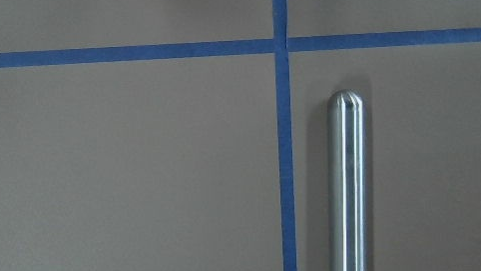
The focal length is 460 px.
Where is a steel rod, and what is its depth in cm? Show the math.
Position in the image: (347, 213)
Endpoints: (332, 221), (366, 221)
Size in pixels = 366 − 332 = 34 px
True size ≈ 2.4 cm
Depth = focal length × true size ÷ size in pixels = 460 × 2.4 ÷ 34 = 32.5 cm
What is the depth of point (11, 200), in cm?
32.5
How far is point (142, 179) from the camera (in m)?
0.33
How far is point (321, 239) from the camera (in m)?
0.34
